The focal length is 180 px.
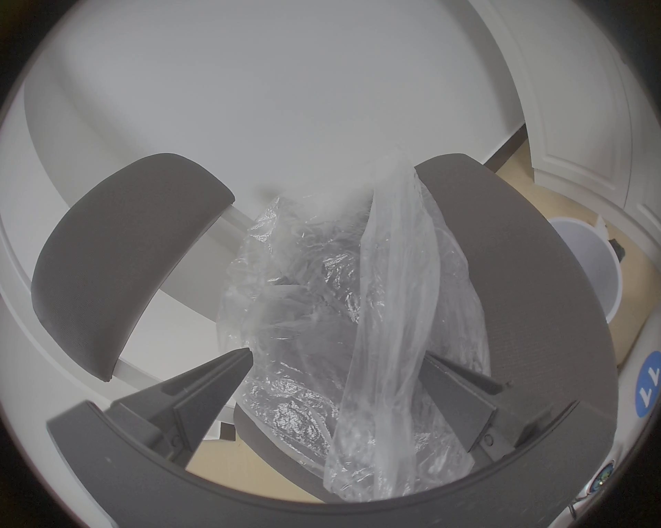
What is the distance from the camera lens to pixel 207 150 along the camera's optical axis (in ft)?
1.22

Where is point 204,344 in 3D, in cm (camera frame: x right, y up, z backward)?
(-32.2, -20.4, -36.9)

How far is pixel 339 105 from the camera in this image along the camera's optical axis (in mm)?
389

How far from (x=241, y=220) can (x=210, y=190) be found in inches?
3.45

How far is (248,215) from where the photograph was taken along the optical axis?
0.50 m

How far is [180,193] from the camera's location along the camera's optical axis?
0.24m

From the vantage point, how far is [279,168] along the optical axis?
453 millimetres

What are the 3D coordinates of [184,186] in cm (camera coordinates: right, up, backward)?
(-26.2, 14.0, -24.5)

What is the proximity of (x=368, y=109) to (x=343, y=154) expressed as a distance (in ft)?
0.51

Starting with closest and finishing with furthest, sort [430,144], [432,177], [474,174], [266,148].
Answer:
[474,174] < [432,177] < [266,148] < [430,144]

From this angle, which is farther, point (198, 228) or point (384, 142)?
point (384, 142)

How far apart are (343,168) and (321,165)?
2.71 inches

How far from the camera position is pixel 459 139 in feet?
1.61

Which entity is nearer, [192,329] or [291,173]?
[192,329]

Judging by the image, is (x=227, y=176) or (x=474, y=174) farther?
(x=227, y=176)

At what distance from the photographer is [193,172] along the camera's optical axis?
0.27 meters

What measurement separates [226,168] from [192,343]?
18.98 inches

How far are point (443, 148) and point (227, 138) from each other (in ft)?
2.29

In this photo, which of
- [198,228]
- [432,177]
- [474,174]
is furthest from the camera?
[198,228]

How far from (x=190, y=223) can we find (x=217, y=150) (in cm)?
29.3

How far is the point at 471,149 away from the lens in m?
0.52

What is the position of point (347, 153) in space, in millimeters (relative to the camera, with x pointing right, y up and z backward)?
(47, 326, -469)

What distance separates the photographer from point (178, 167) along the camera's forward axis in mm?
244
